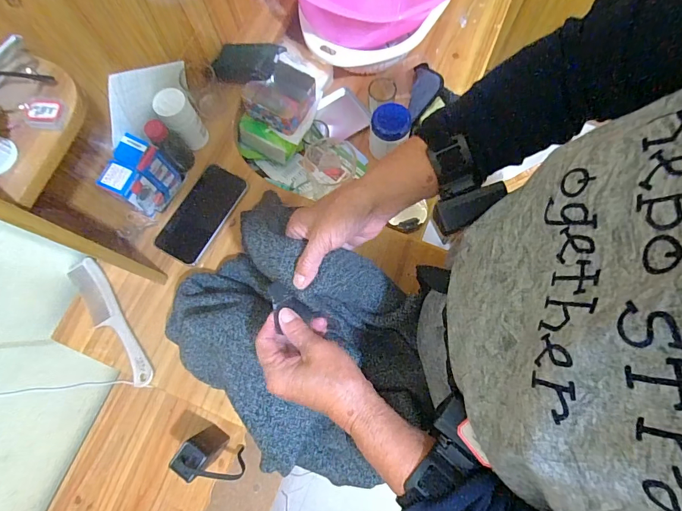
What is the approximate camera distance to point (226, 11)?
25.41 inches

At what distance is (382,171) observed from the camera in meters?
0.369

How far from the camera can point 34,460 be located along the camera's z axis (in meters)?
0.678

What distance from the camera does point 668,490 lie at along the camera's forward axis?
165 millimetres

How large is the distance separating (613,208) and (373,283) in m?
0.247

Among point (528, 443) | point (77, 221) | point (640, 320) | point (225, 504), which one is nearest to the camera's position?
point (640, 320)

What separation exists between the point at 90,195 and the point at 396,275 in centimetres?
44.7

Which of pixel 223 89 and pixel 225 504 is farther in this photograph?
pixel 225 504

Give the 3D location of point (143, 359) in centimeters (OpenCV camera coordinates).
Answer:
(-28.5, 15.0, 54.8)

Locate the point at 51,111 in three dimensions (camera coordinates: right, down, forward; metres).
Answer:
(-0.256, -0.127, 0.336)

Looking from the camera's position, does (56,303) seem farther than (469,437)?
Yes

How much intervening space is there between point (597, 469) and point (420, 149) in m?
0.273

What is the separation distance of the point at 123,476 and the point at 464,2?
120.6cm

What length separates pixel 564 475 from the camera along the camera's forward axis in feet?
0.683

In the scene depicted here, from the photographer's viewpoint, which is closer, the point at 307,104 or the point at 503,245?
the point at 503,245

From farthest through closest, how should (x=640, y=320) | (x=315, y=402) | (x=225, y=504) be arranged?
(x=225, y=504)
(x=315, y=402)
(x=640, y=320)

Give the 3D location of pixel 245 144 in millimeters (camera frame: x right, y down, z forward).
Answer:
(-173, -203, 694)

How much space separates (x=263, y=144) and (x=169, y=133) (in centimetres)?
15.9

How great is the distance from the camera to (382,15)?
789 mm

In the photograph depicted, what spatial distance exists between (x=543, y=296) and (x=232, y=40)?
2.209 ft

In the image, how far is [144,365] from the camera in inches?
21.47

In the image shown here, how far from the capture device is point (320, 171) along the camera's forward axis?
28.23 inches

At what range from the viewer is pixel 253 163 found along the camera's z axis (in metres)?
0.715
